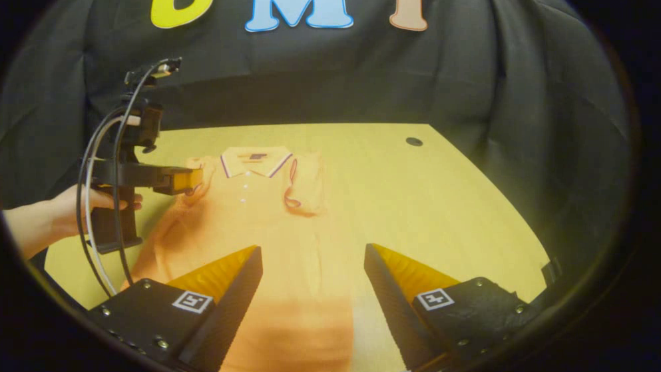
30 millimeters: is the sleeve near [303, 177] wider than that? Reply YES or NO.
YES

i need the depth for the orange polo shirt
~363 millimeters

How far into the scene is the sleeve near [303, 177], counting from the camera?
~409 millimeters

